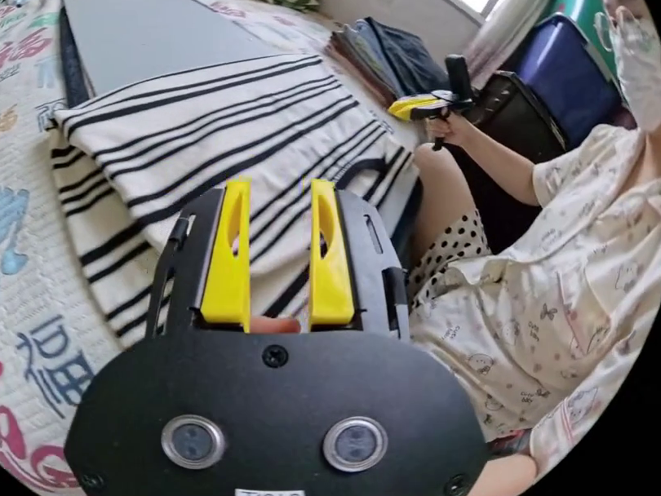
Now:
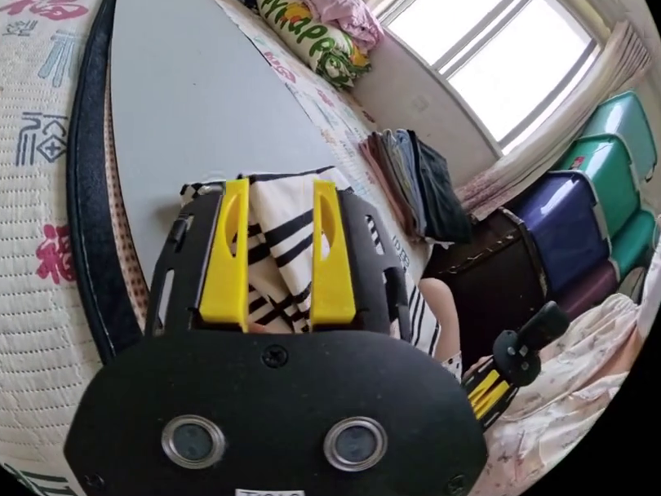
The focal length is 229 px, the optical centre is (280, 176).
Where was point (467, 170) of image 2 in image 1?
[453, 45]
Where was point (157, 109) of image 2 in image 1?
[119, 70]
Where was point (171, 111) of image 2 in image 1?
[129, 68]
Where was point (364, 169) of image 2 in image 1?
[330, 65]
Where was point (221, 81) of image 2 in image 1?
[166, 37]
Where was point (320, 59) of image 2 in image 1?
out of view
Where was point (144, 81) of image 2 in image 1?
[106, 59]
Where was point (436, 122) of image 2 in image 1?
[409, 10]
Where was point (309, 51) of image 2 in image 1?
out of view
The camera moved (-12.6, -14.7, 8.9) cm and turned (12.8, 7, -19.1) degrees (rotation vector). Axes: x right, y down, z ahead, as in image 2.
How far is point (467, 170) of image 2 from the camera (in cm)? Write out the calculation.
In image 1: (453, 45)
Lens distortion: too large to triangulate
Estimated depth ≈ 137.8 cm
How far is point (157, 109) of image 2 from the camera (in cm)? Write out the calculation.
In image 1: (119, 70)
Lens distortion: too large to triangulate
Estimated depth ≈ 31.0 cm
